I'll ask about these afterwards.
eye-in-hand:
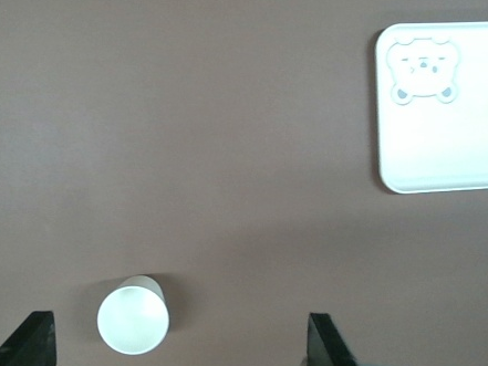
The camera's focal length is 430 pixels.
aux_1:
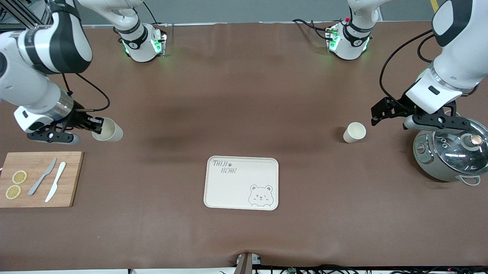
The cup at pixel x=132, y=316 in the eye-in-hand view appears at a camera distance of 46.7 cm.
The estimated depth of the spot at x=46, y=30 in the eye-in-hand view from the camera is 51.0 cm.
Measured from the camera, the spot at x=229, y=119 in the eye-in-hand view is 55.2 cm away.
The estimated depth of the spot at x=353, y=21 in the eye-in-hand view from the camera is 57.1 cm.
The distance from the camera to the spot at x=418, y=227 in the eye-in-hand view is 59.9 cm.
